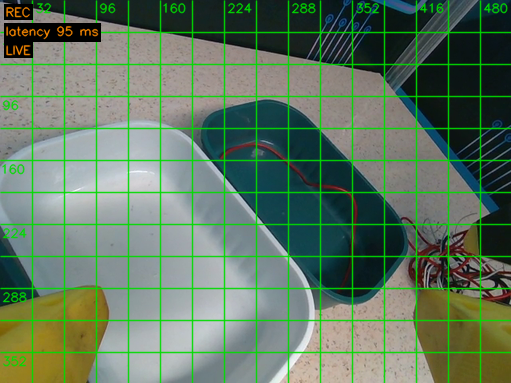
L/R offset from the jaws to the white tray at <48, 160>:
170 mm to the left
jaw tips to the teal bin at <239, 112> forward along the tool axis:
301 mm
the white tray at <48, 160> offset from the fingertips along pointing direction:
161 mm
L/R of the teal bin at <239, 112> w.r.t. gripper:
left
